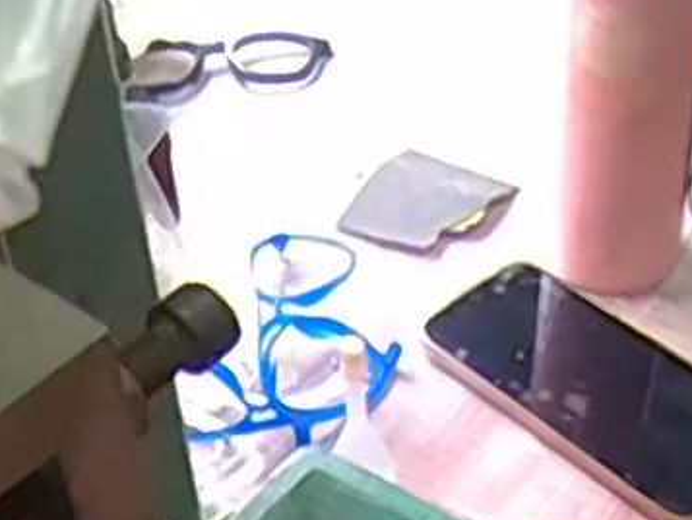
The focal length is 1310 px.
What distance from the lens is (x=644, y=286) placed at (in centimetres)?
63.4

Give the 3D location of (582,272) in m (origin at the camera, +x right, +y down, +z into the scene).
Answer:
(0.116, 0.006, 0.640)

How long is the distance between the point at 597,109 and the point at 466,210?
0.416 ft

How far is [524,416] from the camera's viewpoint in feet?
1.869

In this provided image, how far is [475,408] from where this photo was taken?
23.11 inches

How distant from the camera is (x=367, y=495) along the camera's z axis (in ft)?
1.507

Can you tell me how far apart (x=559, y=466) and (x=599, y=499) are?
0.023 m

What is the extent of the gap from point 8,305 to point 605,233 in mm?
490

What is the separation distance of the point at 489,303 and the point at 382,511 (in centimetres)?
19.3

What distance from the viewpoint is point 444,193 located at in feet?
2.306

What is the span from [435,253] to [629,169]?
118 mm

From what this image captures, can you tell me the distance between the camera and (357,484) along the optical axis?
0.463 m

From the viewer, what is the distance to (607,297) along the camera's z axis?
63.9 centimetres

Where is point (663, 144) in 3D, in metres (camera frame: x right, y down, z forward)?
(0.143, -0.051, 0.591)

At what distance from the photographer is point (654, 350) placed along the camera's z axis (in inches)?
23.79

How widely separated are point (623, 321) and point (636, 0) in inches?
5.96

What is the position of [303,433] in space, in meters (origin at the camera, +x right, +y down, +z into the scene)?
(-0.018, 0.075, 0.558)

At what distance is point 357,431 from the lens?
20.00 inches

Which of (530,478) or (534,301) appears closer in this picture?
(530,478)
